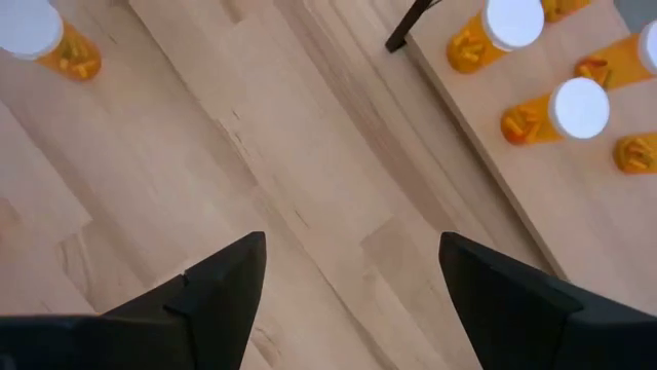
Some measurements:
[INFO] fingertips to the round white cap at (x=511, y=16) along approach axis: 0.169 m
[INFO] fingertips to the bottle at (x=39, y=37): 0.281 m
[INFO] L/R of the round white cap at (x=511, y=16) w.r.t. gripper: Right
